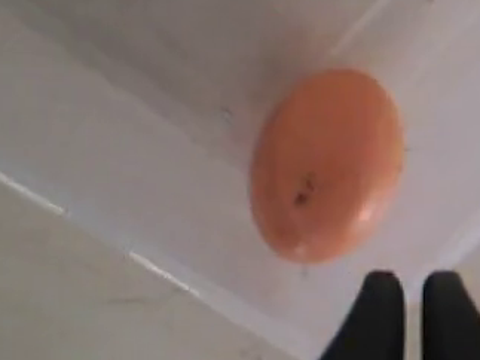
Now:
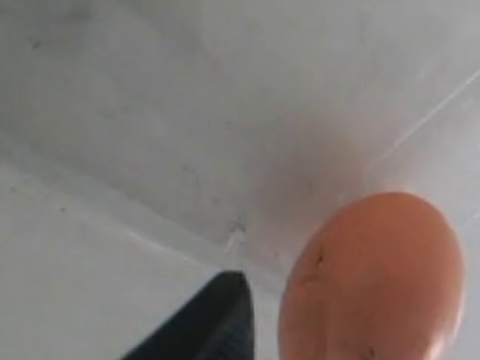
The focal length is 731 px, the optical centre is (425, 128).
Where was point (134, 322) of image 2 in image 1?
[138, 193]
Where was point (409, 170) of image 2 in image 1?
[363, 72]
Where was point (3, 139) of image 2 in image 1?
[37, 11]
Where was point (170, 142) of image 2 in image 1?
[161, 26]
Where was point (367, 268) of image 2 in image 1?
[307, 119]
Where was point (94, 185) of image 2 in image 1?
[104, 59]
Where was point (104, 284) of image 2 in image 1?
[113, 153]
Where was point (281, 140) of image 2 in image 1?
[251, 33]
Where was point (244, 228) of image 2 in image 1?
[225, 113]
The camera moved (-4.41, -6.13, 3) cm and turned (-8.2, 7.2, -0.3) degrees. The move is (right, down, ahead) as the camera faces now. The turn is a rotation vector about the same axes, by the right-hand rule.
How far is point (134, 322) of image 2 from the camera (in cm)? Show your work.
Match in image 1: (138, 193)
Lens distortion: small
Without the rotation = (138, 193) rotated by (8.2, -7.2, 0.3) degrees = (27, 87)
Disparity in y = 87 - 322 = -235 px
Pixels from centre = 87 - 128 = -41 px
Depth = (focal length · move down - pixels from centre · move ahead) / disparity = (731 · (-6.13) - (-41) · 3) / (-235) = (-4481.03 - (-123)) / (-235) = -4358.03 / (-235) = 18.5 cm
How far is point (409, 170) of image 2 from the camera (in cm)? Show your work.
Match in image 1: (363, 72)
Lens distortion: small
Without the rotation = (363, 72) rotated by (8.2, -7.2, 0.3) degrees = (267, -38)
Disparity in y = -38 - 170 = -208 px
Pixels from centre = -38 - 128 = -166 px
Depth = (focal length · move down - pixels from centre · move ahead) / disparity = (731 · (-6.13) - (-166) · 3) / (-208) = (-4481.03 - (-498)) / (-208) = -3983.03 / (-208) = 19.1 cm
